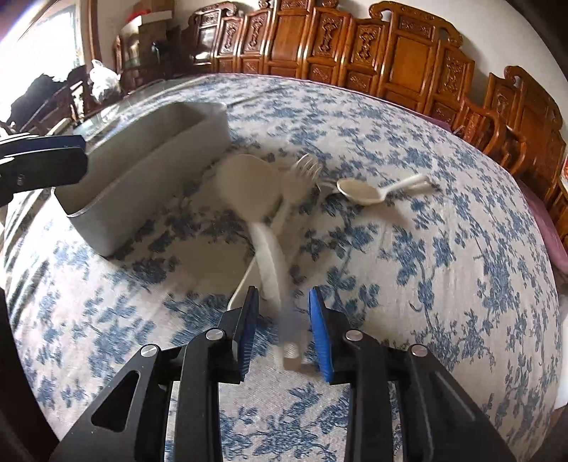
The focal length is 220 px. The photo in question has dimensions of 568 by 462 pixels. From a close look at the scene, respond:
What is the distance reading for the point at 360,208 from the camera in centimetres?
19.0

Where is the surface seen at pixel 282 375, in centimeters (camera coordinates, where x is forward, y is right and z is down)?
(10.7, 0.0, 7.7)

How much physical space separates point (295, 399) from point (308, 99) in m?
0.48

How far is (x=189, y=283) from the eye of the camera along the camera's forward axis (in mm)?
140

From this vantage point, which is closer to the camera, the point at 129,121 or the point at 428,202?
the point at 428,202

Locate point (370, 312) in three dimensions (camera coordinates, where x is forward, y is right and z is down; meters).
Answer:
(0.132, 0.058, 0.048)

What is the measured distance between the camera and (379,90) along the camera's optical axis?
0.86m

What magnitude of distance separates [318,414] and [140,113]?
1.996 feet

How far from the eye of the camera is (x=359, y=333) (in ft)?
0.25

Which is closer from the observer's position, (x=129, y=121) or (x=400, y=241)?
(x=400, y=241)

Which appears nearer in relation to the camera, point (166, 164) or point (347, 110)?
point (166, 164)

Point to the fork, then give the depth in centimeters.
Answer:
(302, 178), 20.7 centimeters

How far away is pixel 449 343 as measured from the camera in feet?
0.37

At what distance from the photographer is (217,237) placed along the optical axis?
164 millimetres

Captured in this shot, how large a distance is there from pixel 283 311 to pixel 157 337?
0.279 ft

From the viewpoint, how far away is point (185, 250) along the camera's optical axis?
0.16 m

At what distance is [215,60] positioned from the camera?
3.719 feet

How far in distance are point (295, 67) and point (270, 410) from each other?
1411mm
